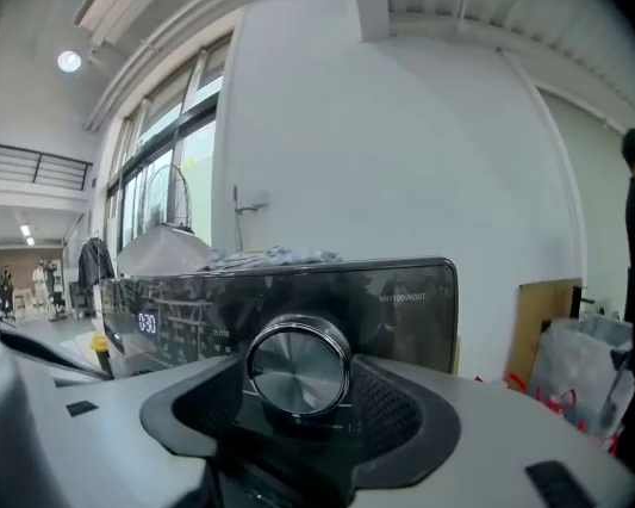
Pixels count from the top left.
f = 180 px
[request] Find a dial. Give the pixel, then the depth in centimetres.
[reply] column 299, row 367, 9.2 cm
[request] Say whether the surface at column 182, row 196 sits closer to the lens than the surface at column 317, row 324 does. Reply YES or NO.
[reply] NO
